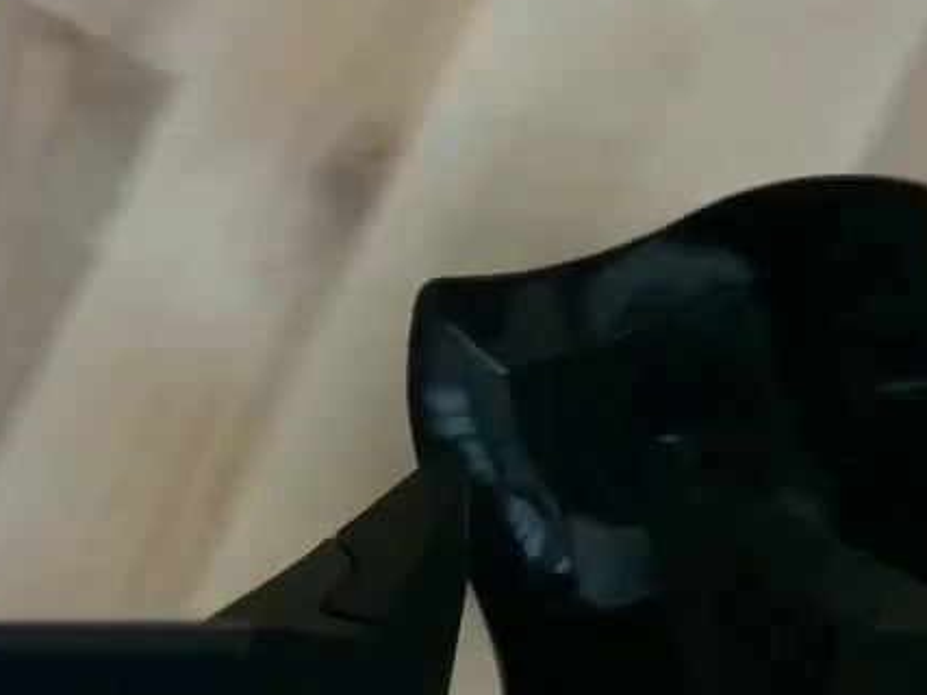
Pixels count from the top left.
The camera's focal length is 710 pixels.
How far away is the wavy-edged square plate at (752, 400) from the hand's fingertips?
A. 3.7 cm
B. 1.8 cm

A

